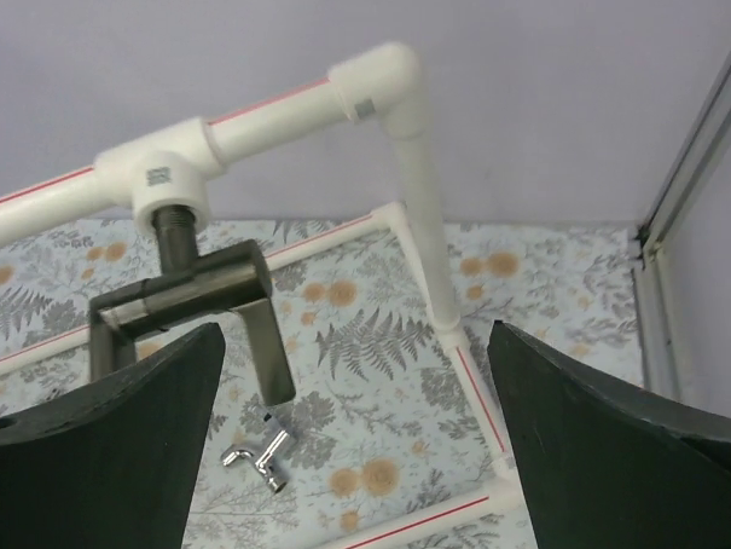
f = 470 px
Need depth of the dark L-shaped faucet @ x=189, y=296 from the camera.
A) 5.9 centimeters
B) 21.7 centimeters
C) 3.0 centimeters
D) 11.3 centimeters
B
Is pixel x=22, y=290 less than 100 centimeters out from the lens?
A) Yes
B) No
A
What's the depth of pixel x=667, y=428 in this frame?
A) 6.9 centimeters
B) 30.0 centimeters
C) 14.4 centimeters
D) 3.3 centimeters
A
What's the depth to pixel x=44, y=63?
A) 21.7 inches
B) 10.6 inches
A
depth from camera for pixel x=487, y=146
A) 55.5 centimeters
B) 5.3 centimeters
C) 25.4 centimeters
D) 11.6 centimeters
A
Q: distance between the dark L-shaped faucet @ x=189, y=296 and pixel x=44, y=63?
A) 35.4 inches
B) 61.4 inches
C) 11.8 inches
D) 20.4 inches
D
